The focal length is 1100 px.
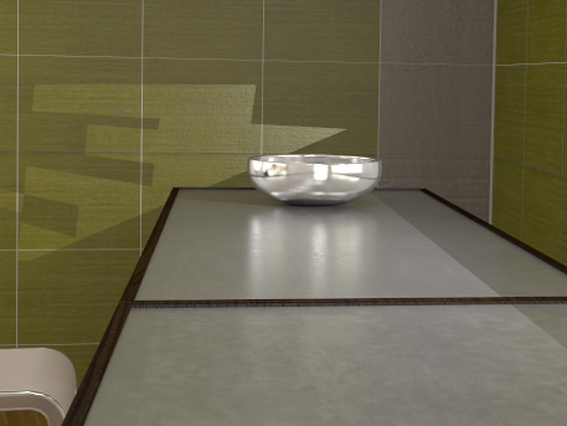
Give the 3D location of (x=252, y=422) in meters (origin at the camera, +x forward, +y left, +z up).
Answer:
(0.94, 0.02, -0.18)

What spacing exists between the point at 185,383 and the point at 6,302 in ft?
13.2

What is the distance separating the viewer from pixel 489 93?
493cm

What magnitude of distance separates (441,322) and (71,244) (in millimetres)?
3751

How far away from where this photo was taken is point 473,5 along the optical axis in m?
4.87

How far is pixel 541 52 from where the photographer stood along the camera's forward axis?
4177 mm

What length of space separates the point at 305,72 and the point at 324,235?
289cm

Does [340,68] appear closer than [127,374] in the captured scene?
No

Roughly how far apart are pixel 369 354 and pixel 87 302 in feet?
12.8

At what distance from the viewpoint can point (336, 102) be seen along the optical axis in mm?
4895

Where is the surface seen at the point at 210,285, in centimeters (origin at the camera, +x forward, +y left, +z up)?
(156, 10, -10)

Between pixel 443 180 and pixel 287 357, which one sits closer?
pixel 287 357

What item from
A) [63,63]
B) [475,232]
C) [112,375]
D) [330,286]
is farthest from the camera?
[63,63]

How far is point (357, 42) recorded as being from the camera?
487 centimetres

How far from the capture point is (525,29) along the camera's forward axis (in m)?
4.40

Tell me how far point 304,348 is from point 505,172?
3678mm

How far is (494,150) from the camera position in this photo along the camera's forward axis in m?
4.94

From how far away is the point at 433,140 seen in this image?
4.94 meters

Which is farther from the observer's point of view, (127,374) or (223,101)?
(223,101)

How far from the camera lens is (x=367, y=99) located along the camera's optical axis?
16.1 feet

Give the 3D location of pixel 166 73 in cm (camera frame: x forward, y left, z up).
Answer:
(484, 51, 61)

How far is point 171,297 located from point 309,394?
1.57 feet

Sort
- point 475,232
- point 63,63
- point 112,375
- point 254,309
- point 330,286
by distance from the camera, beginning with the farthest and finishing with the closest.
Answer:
point 63,63 > point 475,232 > point 330,286 > point 254,309 > point 112,375
